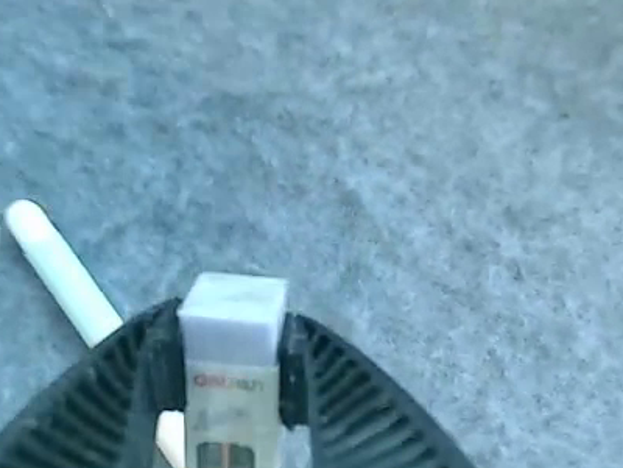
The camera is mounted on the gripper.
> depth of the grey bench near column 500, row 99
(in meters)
Roughly 0.229 m from the viewpoint.
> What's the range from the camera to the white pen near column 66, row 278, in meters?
0.202 m or so.
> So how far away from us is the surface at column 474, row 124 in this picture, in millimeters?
Approximately 227 mm.
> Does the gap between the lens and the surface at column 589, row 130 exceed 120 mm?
Yes.
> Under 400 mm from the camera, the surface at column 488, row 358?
Yes.
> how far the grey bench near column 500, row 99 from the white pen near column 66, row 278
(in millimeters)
Close to 147 mm.
